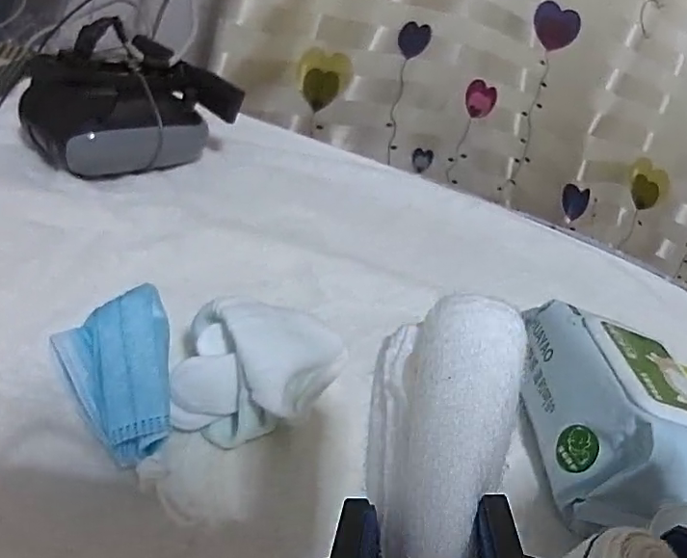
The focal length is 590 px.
### distance camera point (190,369)
(1) 107 mm
(2) 223 mm
(2)

### What distance separates point (193,142) from point (344,55)?
(1) 118 mm
(2) 423 mm
(3) 180 mm
(4) 276 mm
(4)

### Does point (193,142) or point (327,58) sit farther from the camera?
(1) point (327,58)
(2) point (193,142)
(1)

### Give the depth of point (443,312) relative to the camera.
(1) 100 mm
(2) 147 mm
(2)

### Need depth of point (344,55) from the camera.
(1) 645 mm
(2) 2115 mm
(3) 356 mm
(4) 1168 mm
(1)

### Find out if point (542,512) is farther than 400 mm from the camera
(1) No
(2) Yes
(1)

